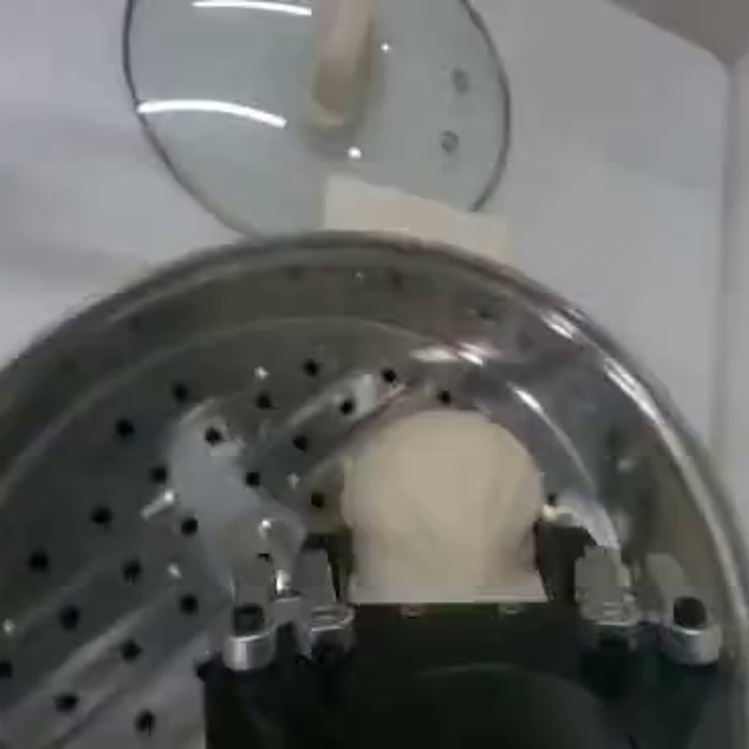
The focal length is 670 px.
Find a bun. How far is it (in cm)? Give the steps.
Pixel: (440, 509)
Opposite edges: (338, 507), (542, 503)
Size in the image = sqrt((542 - 338)**2 + (507 - 503)**2) = 204 px
True size ~ 6.3 cm
Distance = focal length * true size / size in the image = 670 * 6.3 / 204 = 20.7 cm
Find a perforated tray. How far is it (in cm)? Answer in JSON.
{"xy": [167, 550], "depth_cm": 25.1}
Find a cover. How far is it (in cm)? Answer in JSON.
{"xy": [314, 92], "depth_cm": 45.2}
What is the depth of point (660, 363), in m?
0.53
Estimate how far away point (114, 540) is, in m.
0.25
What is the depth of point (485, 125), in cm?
53.0
